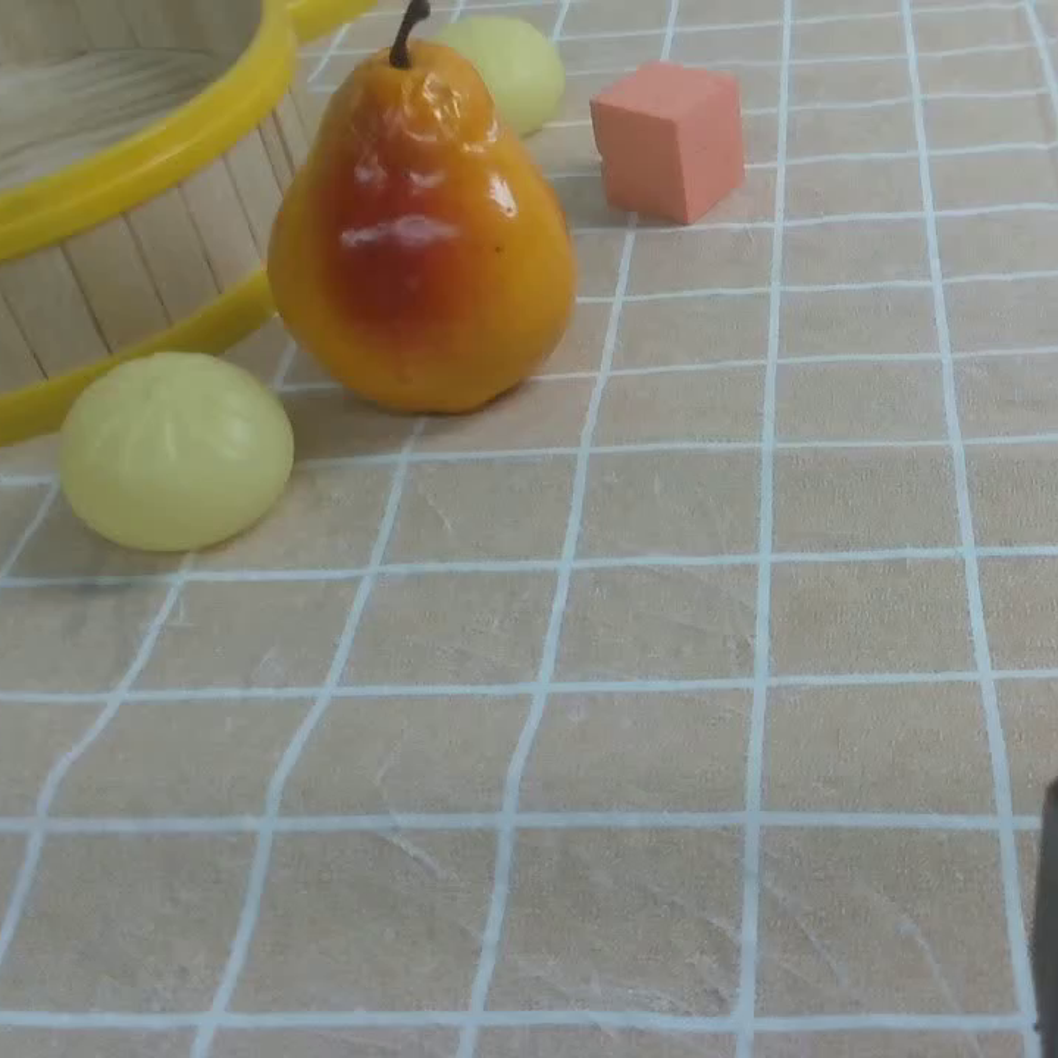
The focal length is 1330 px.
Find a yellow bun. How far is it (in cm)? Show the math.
Position in the image: (175, 450)
Opposite edges: (176, 353), (176, 551)
Size in the image = 551 − 353 = 198 px
Actual size ≈ 4.9 cm
Depth = focal length × actual size / size in the image = 1330 × 4.9 / 198 = 32.9 cm
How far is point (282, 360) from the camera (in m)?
0.389
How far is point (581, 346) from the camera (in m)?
0.386
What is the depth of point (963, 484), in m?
0.326
